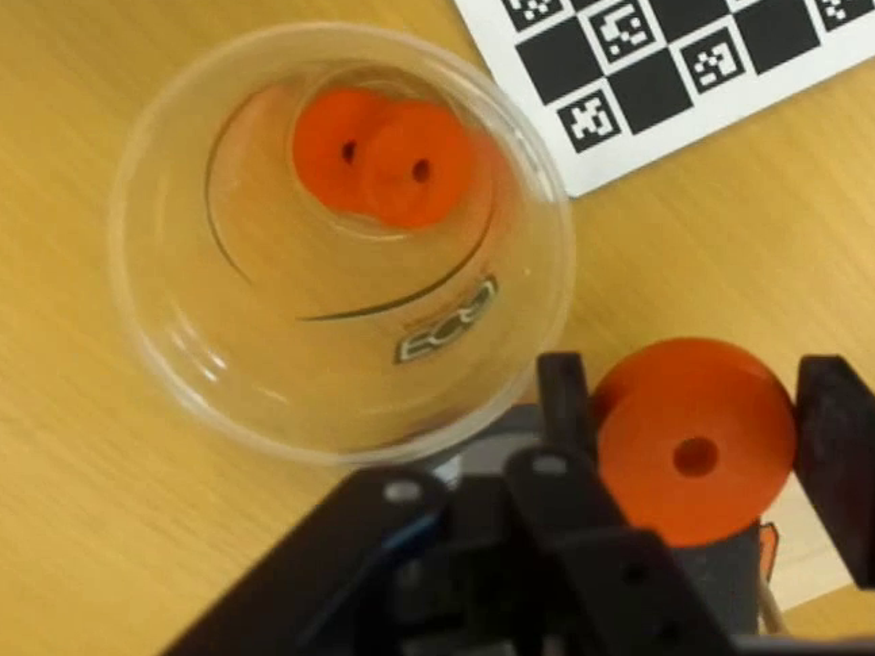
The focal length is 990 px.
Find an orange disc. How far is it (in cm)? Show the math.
Pixel: (716, 405)
Endpoints: (686, 336), (708, 544)
Size in pixels = sqrt((708 - 686)^2 + (544 - 336)^2) = 209 px
Physical size: about 3.7 cm
Distance from the camera = focal length * physical size / size in pixels = 990 * 3.7 / 209 = 17.5 cm
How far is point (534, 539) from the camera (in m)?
0.108
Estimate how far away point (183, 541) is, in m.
0.351
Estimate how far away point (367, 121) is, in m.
0.284
